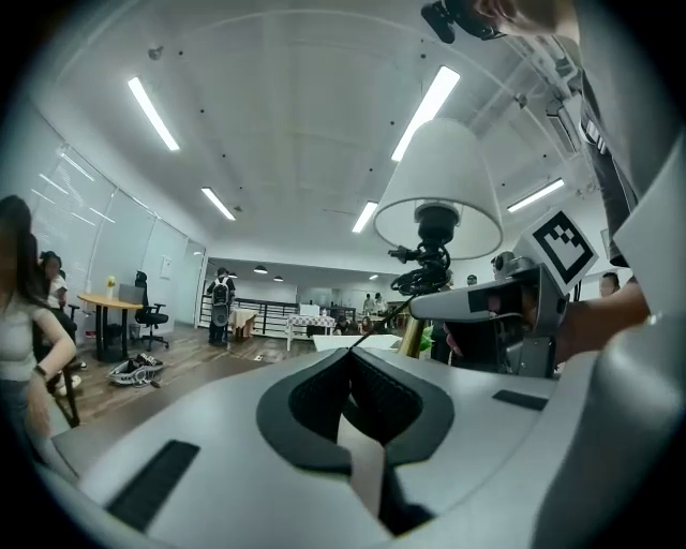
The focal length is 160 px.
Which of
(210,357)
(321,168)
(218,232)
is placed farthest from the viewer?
(218,232)

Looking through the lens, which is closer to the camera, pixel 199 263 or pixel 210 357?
pixel 210 357

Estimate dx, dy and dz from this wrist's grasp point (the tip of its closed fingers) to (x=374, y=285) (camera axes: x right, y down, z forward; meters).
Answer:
(0.975, 0.384, 5.126)

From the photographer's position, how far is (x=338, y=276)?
16.382ft

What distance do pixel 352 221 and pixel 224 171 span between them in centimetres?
333.7

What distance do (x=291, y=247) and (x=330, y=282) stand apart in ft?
5.206

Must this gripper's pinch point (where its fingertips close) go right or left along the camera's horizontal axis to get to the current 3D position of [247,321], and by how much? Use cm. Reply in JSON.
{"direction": "left", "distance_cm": 214.7}

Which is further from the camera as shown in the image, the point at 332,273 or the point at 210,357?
the point at 332,273

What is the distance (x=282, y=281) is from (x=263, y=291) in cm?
72.4

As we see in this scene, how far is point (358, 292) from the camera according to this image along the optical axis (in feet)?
16.677

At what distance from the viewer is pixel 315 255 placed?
4.489 metres

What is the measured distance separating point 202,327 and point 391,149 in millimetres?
5735

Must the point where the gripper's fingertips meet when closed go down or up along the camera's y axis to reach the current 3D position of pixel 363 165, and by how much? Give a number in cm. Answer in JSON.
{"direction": "up", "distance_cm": 195.7}

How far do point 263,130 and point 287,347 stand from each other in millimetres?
3822

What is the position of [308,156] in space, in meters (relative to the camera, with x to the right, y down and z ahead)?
(-0.627, -2.009, 2.405)

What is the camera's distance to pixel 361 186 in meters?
3.092

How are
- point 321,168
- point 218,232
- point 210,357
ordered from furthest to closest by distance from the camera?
point 218,232 > point 321,168 > point 210,357

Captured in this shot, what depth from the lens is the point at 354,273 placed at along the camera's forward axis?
5.085m

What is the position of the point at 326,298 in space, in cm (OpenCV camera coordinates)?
(-55.6, 80.2, 488.0)

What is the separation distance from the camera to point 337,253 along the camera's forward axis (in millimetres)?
4641

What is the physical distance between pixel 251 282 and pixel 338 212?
136.60 inches

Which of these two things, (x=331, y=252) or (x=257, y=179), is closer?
(x=257, y=179)

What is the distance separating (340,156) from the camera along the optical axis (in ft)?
7.875

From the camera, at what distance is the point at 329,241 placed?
4598 mm

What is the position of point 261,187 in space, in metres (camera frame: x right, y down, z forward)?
(-1.869, -1.912, 3.145)

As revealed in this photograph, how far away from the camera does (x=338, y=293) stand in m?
4.954

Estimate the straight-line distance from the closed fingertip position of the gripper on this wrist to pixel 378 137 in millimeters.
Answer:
2859
